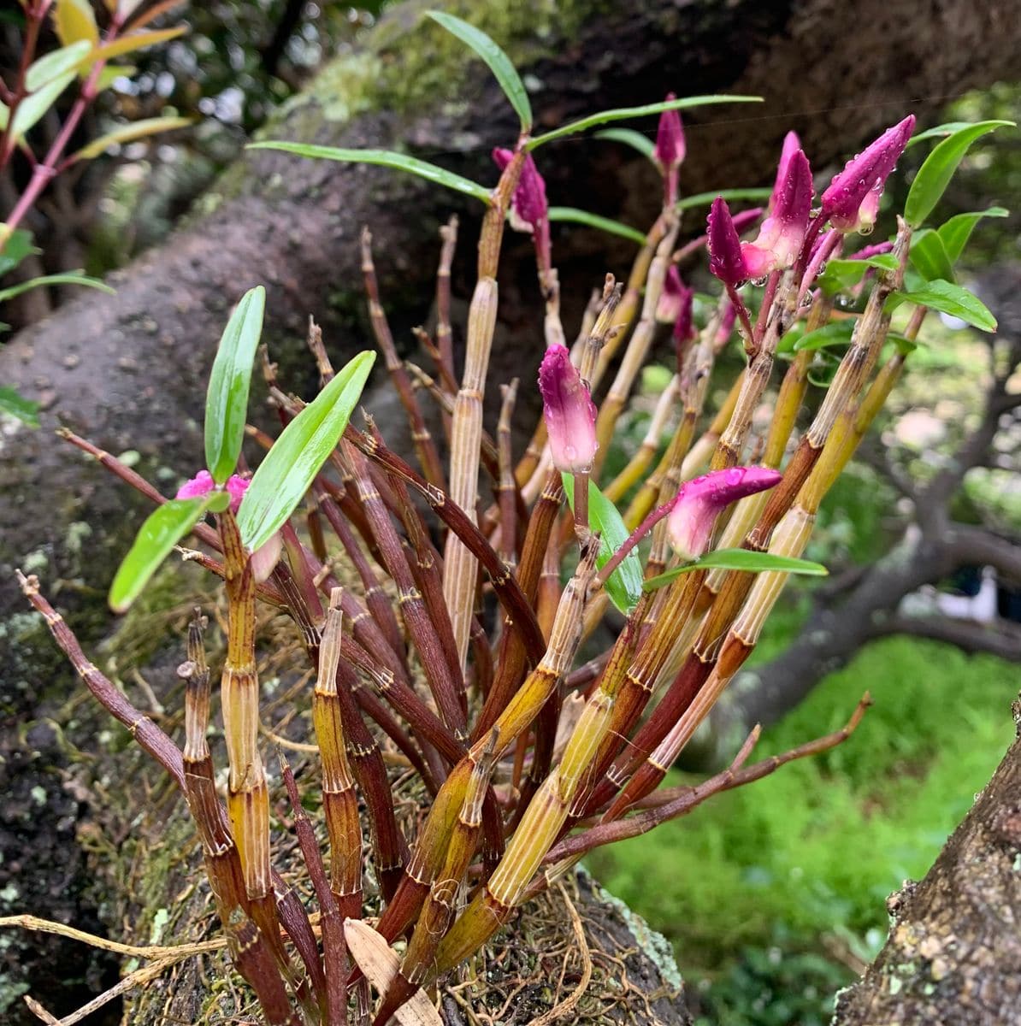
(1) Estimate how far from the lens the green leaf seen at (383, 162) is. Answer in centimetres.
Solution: 21.4
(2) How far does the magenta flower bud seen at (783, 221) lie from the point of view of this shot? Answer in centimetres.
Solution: 17.9
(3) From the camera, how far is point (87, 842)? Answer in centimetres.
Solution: 28.6
